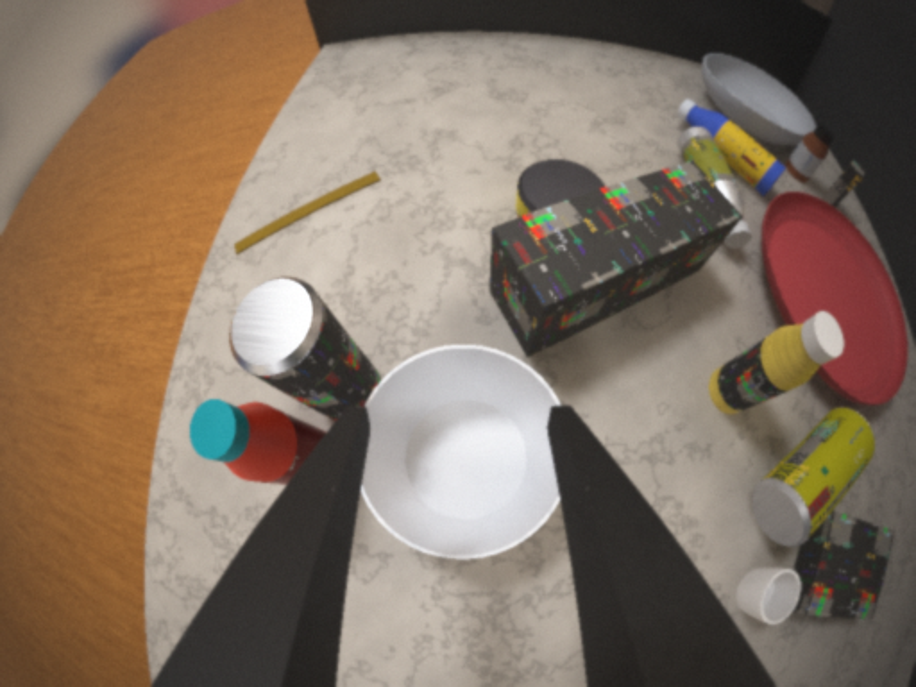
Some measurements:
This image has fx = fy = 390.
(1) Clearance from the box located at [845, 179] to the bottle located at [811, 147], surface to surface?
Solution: about 33 millimetres
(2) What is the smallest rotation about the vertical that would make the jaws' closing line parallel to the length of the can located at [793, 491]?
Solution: about 23 degrees
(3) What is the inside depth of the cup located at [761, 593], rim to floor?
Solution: about 30 millimetres
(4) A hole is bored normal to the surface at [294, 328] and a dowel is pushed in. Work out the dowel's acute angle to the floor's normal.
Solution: about 0 degrees
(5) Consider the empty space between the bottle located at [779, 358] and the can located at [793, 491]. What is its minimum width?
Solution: about 53 millimetres
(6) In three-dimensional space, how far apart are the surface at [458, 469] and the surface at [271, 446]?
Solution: about 135 millimetres
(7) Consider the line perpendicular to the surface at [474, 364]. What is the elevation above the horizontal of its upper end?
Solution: about 7 degrees
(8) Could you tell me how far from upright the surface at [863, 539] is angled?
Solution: about 90 degrees
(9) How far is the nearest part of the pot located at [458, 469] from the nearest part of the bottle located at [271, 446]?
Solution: about 34 millimetres
